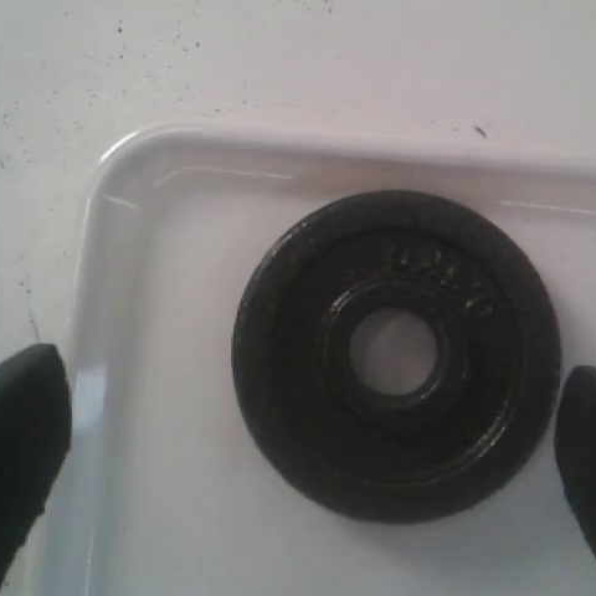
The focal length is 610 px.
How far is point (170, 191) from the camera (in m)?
0.184
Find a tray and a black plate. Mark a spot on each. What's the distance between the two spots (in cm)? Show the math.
Tray: pixel (167, 528), depth ≈ 17.2 cm
Black plate: pixel (286, 374), depth ≈ 16.3 cm
Offset in the image plane ≈ 5.6 cm
Depth offset = 17.2 − 16.3 = 0.9 cm
Total distance = √(offset in the image plane² + depth offset²) = √(5.6² + 0.9²) = 5.7 cm
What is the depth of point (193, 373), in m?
0.176
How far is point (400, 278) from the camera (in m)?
0.164
